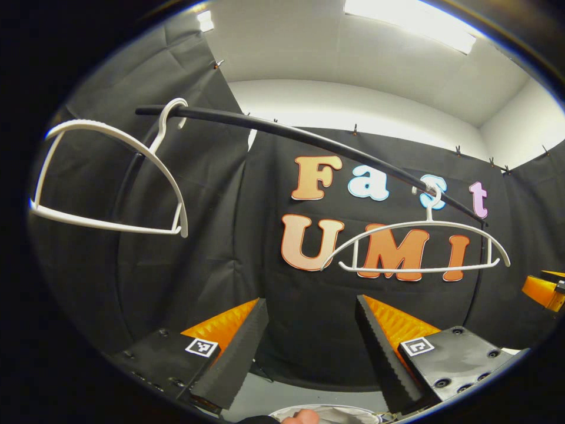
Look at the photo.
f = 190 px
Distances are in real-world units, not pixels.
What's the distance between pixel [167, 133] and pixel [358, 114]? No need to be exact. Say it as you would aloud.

Two hundred thirteen centimetres

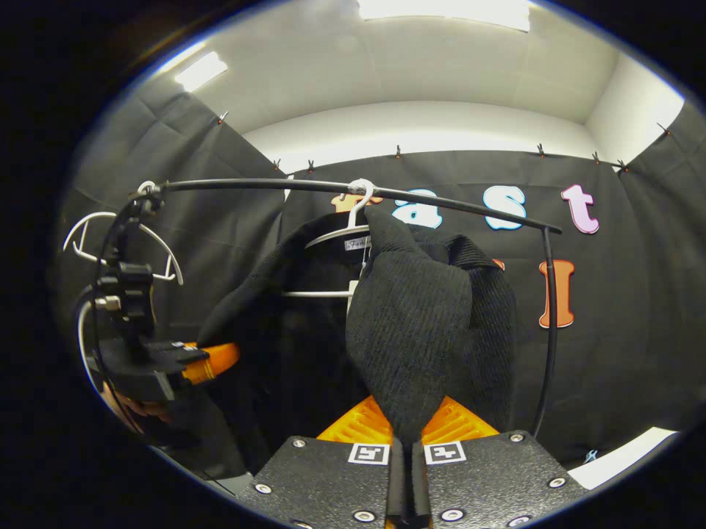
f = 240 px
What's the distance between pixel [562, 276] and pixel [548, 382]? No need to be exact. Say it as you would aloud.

Fifty-five centimetres

